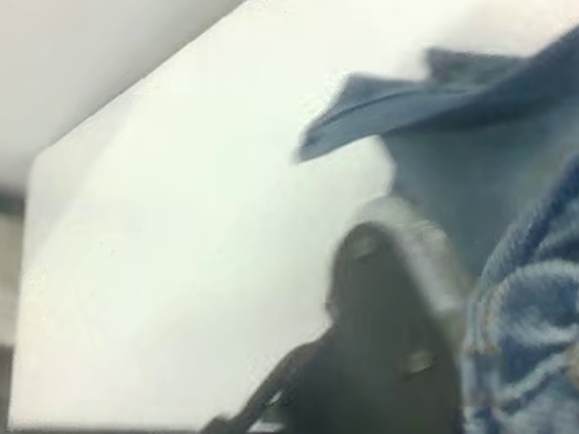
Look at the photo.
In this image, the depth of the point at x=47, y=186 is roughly 984 mm.
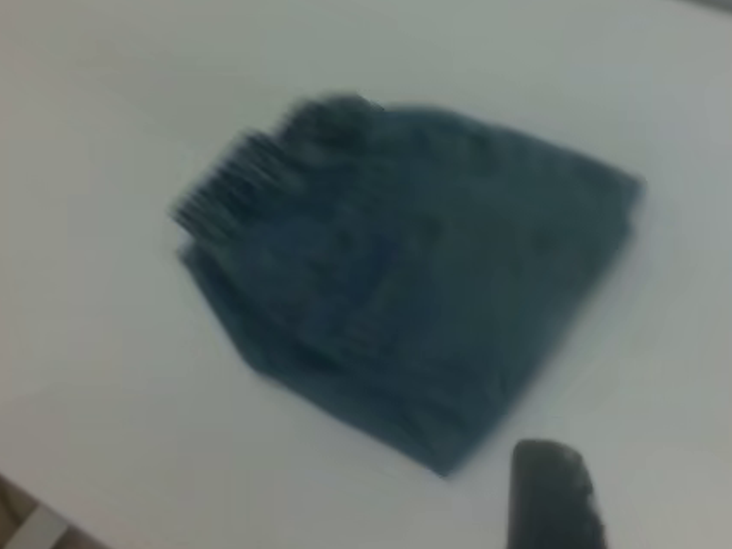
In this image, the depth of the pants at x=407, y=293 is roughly 669 mm.
